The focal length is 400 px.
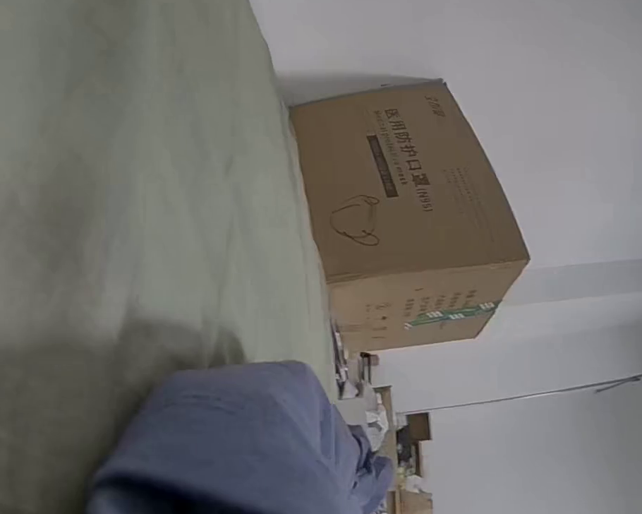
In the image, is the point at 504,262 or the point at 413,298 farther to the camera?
the point at 413,298

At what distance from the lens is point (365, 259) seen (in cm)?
92.0

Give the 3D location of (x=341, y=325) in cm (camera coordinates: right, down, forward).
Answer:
(5.7, 18.1, 109.1)

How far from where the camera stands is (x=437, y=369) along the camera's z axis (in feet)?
10.721

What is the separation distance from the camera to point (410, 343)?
1307mm

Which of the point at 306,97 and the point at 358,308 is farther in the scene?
the point at 306,97

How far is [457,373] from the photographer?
3.258m

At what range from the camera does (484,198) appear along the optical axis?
0.974 m

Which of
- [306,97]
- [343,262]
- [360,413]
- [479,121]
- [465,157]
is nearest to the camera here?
[360,413]

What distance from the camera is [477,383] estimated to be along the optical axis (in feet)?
10.589

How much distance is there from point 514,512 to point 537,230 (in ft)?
7.910

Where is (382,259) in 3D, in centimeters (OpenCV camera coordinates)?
(13.9, 0.2, 91.6)

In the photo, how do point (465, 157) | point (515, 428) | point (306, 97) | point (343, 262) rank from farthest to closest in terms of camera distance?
point (515, 428), point (306, 97), point (465, 157), point (343, 262)

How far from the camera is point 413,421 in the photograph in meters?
3.137

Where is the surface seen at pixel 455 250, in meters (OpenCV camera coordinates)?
(0.307, -0.027, 0.911)

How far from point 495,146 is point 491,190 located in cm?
61.4

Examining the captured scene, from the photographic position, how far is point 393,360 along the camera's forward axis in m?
3.291

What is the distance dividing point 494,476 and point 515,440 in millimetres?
360

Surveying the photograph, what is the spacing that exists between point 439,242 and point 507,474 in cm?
305.0

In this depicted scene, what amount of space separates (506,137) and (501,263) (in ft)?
2.574

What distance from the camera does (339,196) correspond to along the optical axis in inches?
39.90

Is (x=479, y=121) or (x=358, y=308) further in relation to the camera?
(x=479, y=121)

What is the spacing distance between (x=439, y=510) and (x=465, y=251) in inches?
114.17
